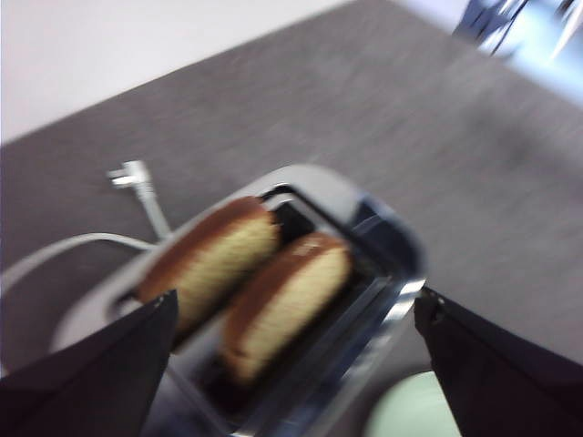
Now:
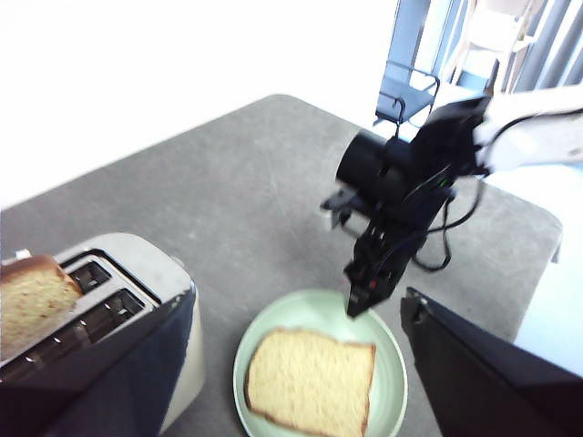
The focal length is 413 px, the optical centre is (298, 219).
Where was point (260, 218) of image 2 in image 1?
[386, 145]
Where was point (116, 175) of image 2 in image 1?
[213, 75]
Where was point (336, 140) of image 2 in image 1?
[455, 57]
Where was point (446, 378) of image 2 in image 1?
on the gripper
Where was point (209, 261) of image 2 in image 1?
hidden
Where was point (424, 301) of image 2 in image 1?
on the gripper
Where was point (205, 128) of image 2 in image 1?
[304, 24]
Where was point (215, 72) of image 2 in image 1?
out of view
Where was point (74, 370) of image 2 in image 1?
on the gripper
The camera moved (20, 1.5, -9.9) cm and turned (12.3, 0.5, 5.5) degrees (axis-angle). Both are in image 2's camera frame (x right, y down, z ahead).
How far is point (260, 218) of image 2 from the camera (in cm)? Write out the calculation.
In image 1: (386, 145)
Lens distortion: small
With the camera's turn undone = (386, 145) rotated by (-12.3, -0.5, -5.5) degrees = (378, 227)
Shift in x = 378 - 260 = 118 px
Pixels from centre = 378 - 298 = 80 px
Depth = (focal length * move right - pixels from centre * move ahead) / shift = (413 * 20 - 80 * (-9.9)) / 118 = (8260 - (-792)) / 118 = 9052 / 118 = 76.7 cm
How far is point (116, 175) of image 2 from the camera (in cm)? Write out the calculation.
In image 1: (213, 75)
Lens distortion: small
With the camera's turn undone = (213, 75) rotated by (-12.3, -0.5, -5.5) degrees = (205, 177)
Shift in x = 205 - 116 = 89 px
Pixels from centre = 205 - 298 = -93 px
Depth = (focal length * move right - pixels from centre * move ahead) / shift = (413 * 20 - (-93) * (-9.9)) / 89 = (8260 - 920.7) / 89 = 7339.3 / 89 = 82.5 cm
